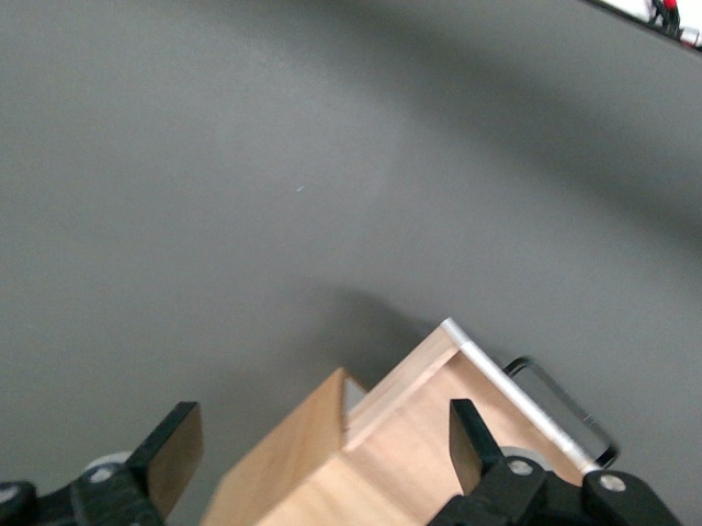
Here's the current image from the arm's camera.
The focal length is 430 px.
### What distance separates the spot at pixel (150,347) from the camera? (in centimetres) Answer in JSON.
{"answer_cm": 60.9}

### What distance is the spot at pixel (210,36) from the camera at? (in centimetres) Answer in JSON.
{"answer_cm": 52.5}

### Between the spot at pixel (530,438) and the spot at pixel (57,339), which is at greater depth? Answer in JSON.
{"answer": "spot at pixel (57,339)"}

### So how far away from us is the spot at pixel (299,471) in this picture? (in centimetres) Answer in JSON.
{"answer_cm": 43.2}

